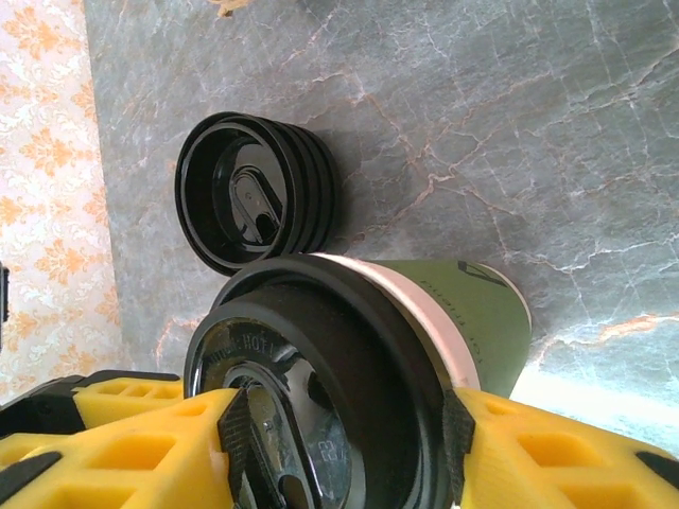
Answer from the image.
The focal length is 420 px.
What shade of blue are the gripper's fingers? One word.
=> Yellow
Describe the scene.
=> A gripper with yellow fingers is holding a cup with a black lid, lying on its side on a grey marbled surface. A stack of black lids sits nearby. Floral-patterned material is visible along the left edge.
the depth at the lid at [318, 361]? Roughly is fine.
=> 10 centimetres.
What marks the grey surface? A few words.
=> White and brownish marble-like veins
